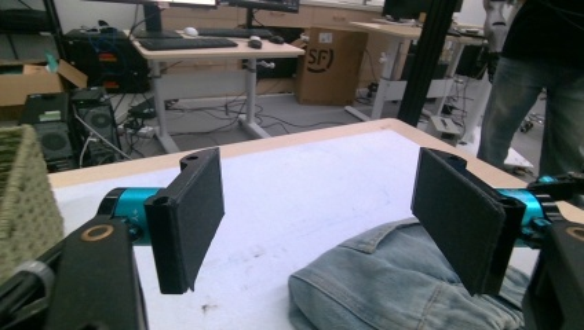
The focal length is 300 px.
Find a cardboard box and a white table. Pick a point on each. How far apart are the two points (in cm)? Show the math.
Cardboard box: at (329, 65), depth ≈ 262.4 cm
White table: at (303, 179), depth ≈ 46.1 cm
Difference in the image plane ≈ 95.0 cm
Depth difference = 262.4 - 46.1 = 216.3 cm
Total distance = √(difference in the image plane² + depth difference²) = √(95.0² + 216.3²) = 236.2 cm
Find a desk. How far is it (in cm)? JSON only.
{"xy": [207, 52], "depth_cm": 134.5}
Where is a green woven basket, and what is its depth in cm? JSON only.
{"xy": [24, 206], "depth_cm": 20.6}
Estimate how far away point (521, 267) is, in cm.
34.6
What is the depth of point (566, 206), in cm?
49.0
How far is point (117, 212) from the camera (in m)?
0.077
